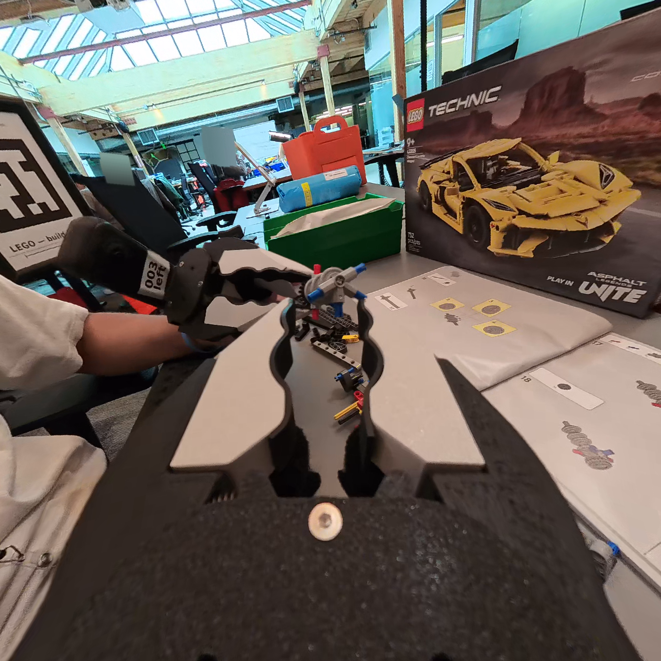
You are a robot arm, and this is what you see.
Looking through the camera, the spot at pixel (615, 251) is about 30.2 centimetres away.
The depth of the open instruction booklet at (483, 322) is 34.8 centimetres.
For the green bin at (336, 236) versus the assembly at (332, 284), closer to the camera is the assembly.
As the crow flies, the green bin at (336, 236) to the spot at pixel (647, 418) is 47.6 centimetres.
